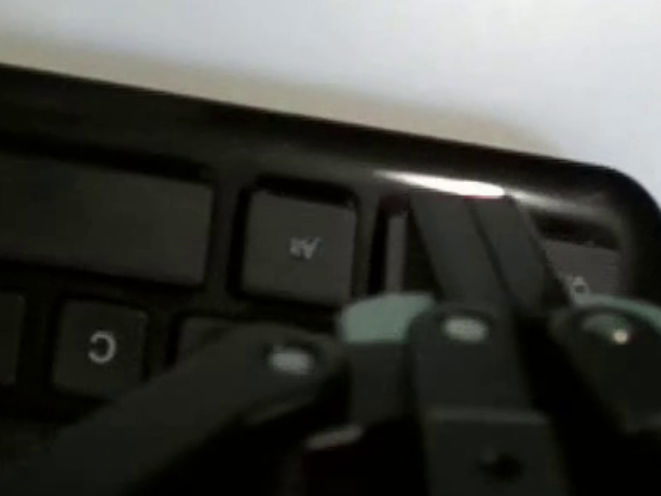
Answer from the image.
> Can the camera see the Alt key right now?
yes
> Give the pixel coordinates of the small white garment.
not in the image
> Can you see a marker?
no
> Depth reading at the spot at pixel (434, 109)? Give it in cm. No need to be exact. Leave out the unit.
23
